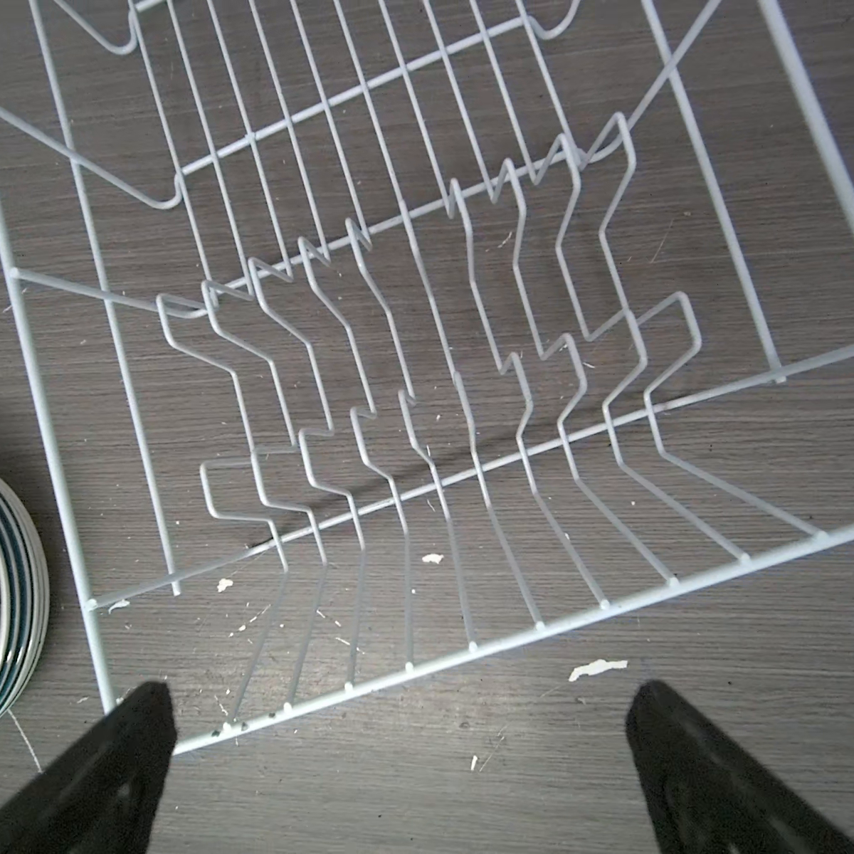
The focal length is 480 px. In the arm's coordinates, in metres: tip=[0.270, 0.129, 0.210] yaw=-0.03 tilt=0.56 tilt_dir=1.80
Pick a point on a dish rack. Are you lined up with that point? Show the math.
Dish rack: at (504, 333)
Where the gripper would land: (466, 547)
Gap right in the image ≈ 0.023 m
Gap up in the image ≈ 0.122 m
Image right, in the arm's axes = (cos(yaw), sin(yaw)) = (cos(-0.03), sin(-0.03)) = (1.000, -0.030)
Image up, in the arm's axes = (-sin(yaw), cos(yaw)) = (0.030, 1.000)
Move = gap right × image right + gap up × image up = 0.023 × (1.000, -0.030) + 0.122 × (0.030, 1.000) = (0.027, 0.121) m
Goal = tip + move = (0.270, 0.129) + (0.027, 0.121) = (0.297, 0.250) m
Distance to move = √(0.027² + 0.121²) = 0.124 m
Lined up (within 0.02 m)? 0.124 ≥ 0.02, so no
